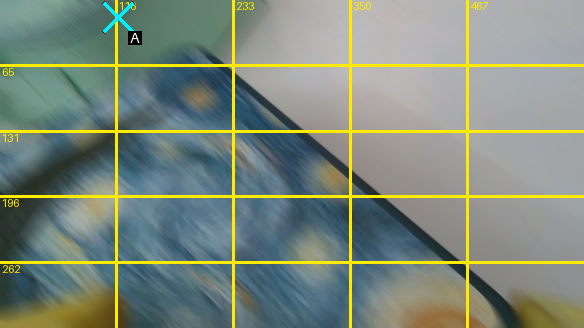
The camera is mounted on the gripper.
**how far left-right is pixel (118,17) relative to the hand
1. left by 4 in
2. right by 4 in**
1

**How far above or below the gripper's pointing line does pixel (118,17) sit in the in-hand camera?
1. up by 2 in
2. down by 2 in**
1

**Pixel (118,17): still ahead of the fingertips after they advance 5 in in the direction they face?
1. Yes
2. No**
1

